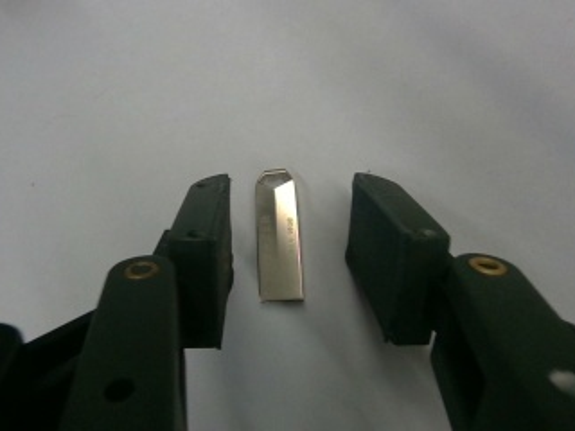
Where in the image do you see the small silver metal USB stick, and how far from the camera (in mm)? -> (281, 237), 112 millimeters
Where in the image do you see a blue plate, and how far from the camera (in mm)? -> There isn't a blue plate in this view.
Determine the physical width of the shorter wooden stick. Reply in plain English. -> I don't see the shorter wooden stick anywhere in the frame.
